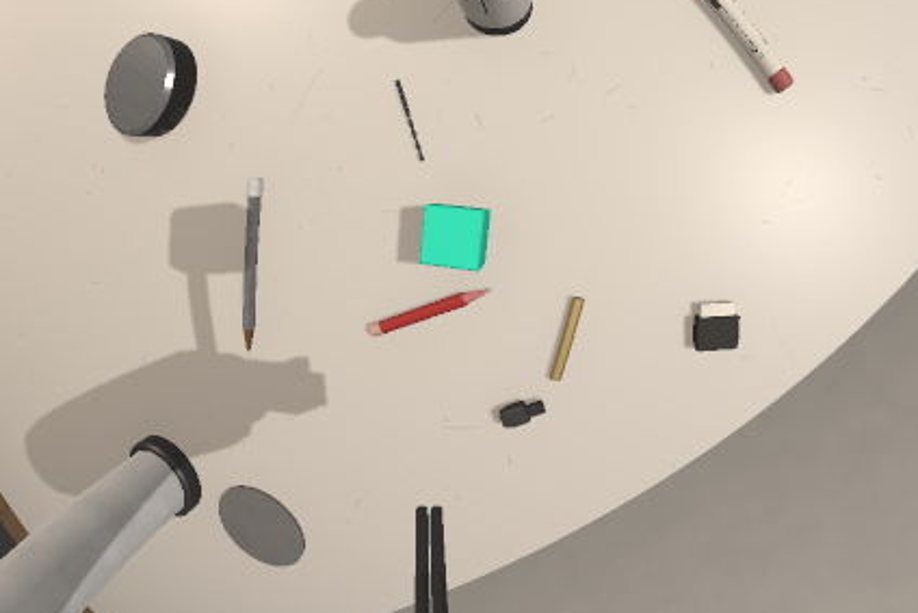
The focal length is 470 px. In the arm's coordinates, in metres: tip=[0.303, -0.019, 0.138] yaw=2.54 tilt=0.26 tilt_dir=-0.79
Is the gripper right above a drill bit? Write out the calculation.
Drill bit: at (410, 118)
Going straight down, the gripper lands at: (495, 339)
Error right in the picture ~ -0.059 m
Error up in the picture ~ 0.141 m
Picture right, in the arm's axes = (cos(yaw), sin(yaw)) = (cos(2.54), sin(2.54)) = (-0.824, 0.566)
Picture up, in the arm's axes = (-sin(yaw), cos(yaw)) = (-0.566, -0.824)
Move = error right * picture right + error up * picture up = -0.059 * (-0.824, 0.566) + 0.141 * (-0.566, -0.824) = (-0.031, -0.150) m
Target = tip + move = (0.303, -0.019) + (-0.031, -0.150) = (0.272, -0.169) m
Length of the move = sqrt((-0.031)**2 + (-0.150)**2) = 0.153 m
Lined up (within 0.02 m)? 0.153 >= 0.02, so no
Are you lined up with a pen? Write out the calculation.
Pen: at (425, 312)
Going straight down, the gripper lands at: (495, 339)
Error right in the picture ~ -0.046 m
Error up in the picture ~ 0.017 m
Picture right, in the arm's axes = (cos(yaw), sin(yaw)) = (cos(2.54), sin(2.54)) = (-0.824, 0.566)
Picture up, in the arm's axes = (-sin(yaw), cos(yaw)) = (-0.566, -0.824)
Move = error right * picture right + error up * picture up = -0.046 * (-0.824, 0.566) + 0.017 * (-0.566, -0.824) = (0.028, -0.040) m
Target = tip + move = (0.303, -0.019) + (0.028, -0.040) = (0.331, -0.059) m
Length of the move = sqrt(0.028**2 + (-0.040)**2) = 0.049 m
Lined up (within 0.02 m)? 0.049 >= 0.02, so no
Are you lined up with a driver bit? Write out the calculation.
Driver bit: at (566, 338)
Going straight down, the gripper lands at: (495, 339)
Error right in the picture ~ 0.045 m
Error up in the picture ~ 0.007 m
Picture right, in the arm's axes = (cos(yaw), sin(yaw)) = (cos(2.54), sin(2.54)) = (-0.824, 0.566)
Picture up, in the arm's axes = (-sin(yaw), cos(yaw)) = (-0.566, -0.824)
Move = error right * picture right + error up * picture up = 0.045 * (-0.824, 0.566) + 0.007 * (-0.566, -0.824) = (-0.041, 0.020) m
Target = tip + move = (0.303, -0.019) + (-0.041, 0.020) = (0.262, 0.001) m
Length of the move = sqrt((-0.041)**2 + 0.020**2) = 0.046 m
Lined up (within 0.02 m)? 0.046 >= 0.02, so no
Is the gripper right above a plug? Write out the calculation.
Plug: at (520, 412)
Going straight down, the gripper lands at: (495, 339)
Error right in the picture ~ 0.021 m
Error up in the picture ~ -0.044 m
Picture right, in the arm's axes = (cos(yaw), sin(yaw)) = (cos(2.54), sin(2.54)) = (-0.824, 0.566)
Picture up, in the arm's axes = (-sin(yaw), cos(yaw)) = (-0.566, -0.824)
Move = error right * picture right + error up * picture up = 0.021 * (-0.824, 0.566) + (-0.044) * (-0.566, -0.824) = (0.008, 0.048) m
Target = tip + move = (0.303, -0.019) + (0.008, 0.048) = (0.311, 0.029) m
Length of the move = sqrt(0.008**2 + 0.048**2) = 0.049 m
Lined up (within 0.02 m)? 0.049 >= 0.02, so no
